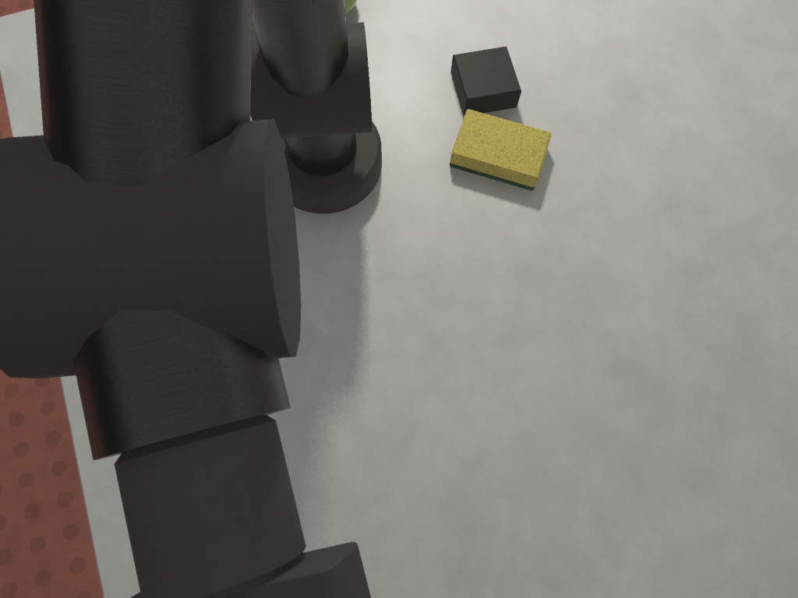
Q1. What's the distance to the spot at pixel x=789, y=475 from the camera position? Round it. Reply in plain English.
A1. It's roughly 57 centimetres from the lens.

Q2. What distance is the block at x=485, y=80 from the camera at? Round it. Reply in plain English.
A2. Depth: 68 centimetres.

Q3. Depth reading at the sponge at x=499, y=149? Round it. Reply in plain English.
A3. 66 centimetres or so.

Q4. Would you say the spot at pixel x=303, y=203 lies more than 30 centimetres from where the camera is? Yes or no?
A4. yes

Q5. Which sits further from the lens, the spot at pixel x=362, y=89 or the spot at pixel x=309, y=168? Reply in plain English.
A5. I'd go with the spot at pixel x=309, y=168.

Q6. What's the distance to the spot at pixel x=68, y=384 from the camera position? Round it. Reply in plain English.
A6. That's 59 centimetres.

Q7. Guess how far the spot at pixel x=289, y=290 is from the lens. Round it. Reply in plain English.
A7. Roughly 25 centimetres from the viewpoint.

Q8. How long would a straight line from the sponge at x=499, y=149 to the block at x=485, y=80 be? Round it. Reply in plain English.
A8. Approximately 8 centimetres.

